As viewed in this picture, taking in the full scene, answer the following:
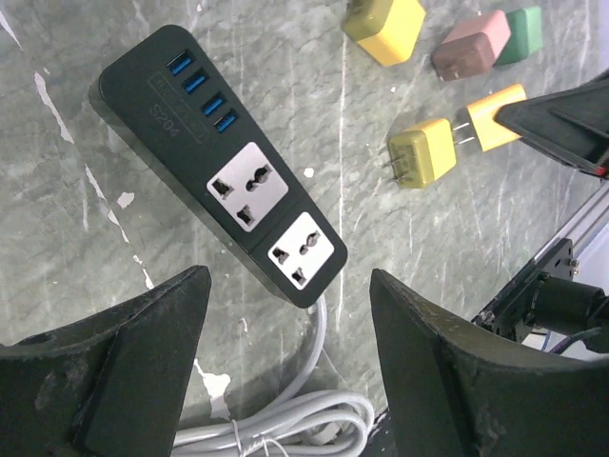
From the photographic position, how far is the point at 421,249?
0.322 metres

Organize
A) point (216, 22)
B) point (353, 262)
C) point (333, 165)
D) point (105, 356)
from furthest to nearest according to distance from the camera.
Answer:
point (353, 262), point (333, 165), point (216, 22), point (105, 356)

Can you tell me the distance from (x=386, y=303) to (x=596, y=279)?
26.62 inches

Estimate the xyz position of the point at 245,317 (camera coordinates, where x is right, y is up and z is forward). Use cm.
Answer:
(-3.6, -5.4, 23.3)

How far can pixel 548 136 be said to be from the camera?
0.284 meters

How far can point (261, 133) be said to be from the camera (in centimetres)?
18.8

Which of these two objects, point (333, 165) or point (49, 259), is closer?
point (49, 259)

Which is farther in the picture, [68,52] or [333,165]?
[333,165]

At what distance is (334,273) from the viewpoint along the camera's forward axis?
0.752ft

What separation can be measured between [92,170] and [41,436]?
0.146m

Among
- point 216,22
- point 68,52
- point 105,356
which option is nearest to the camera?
point 105,356

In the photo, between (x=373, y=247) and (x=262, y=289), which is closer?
(x=262, y=289)

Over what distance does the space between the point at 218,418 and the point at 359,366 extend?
0.119 metres

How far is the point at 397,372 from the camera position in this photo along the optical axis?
10.7cm

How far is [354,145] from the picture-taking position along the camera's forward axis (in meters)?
0.263

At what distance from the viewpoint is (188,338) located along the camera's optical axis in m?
0.124

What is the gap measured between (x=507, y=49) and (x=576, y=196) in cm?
27.6

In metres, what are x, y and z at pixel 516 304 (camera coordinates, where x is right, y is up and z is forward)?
(0.241, -0.083, 0.419)

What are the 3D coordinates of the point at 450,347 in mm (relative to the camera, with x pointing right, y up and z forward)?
(29, -23, 74)

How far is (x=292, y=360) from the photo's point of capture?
0.851 feet

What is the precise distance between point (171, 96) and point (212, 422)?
7.49 inches

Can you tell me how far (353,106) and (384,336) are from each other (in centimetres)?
18.2

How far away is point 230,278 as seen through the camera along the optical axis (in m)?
0.223
